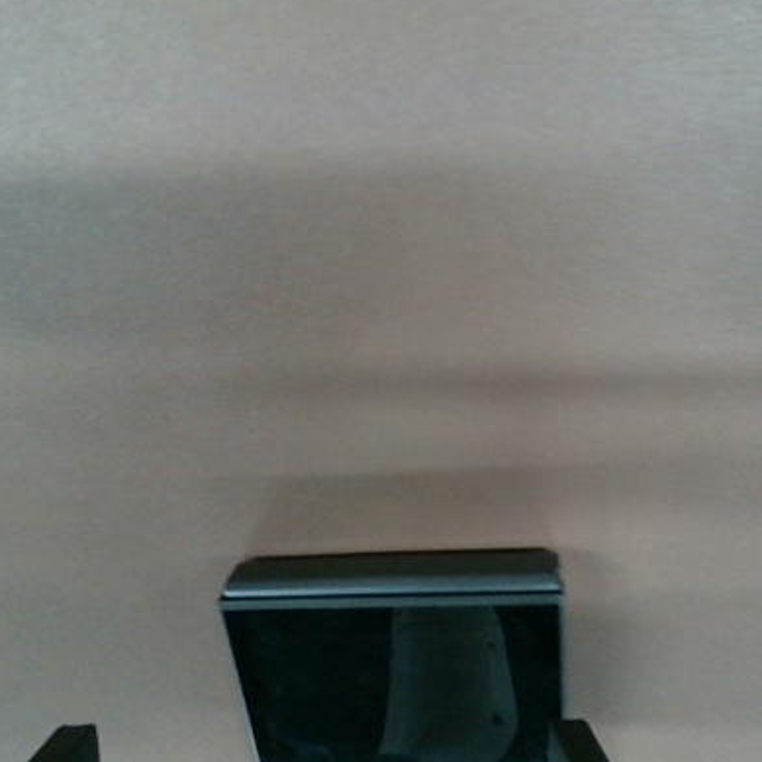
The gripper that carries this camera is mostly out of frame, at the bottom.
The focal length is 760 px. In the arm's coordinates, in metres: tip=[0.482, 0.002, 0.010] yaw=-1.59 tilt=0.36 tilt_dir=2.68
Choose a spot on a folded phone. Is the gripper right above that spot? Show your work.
Folded phone: at (400, 725)
Spot straight below the gripper: (333, 718)
Gap right in the image ≈ 0.015 m
Gap up in the image ≈ -0.001 m
Image right, in the arm's axes = (cos(yaw), sin(yaw)) = (cos(-1.59), sin(-1.59)) = (-0.019, -1.000)
Image up, in the arm's axes = (-sin(yaw), cos(yaw)) = (1.000, -0.019)
Move = gap right × image right + gap up × image up = 0.015 × (-0.019, -1.000) + (-0.001) × (1.000, -0.019) = (-0.001, -0.015) m
Target = tip + move = (0.482, 0.002) + (-0.001, -0.015) = (0.481, -0.013) m
Distance to move = √((-0.001)² + (-0.015)²) = 0.015 m
Lined up (within 0.02 m)? 0.015 < 0.02, so yes
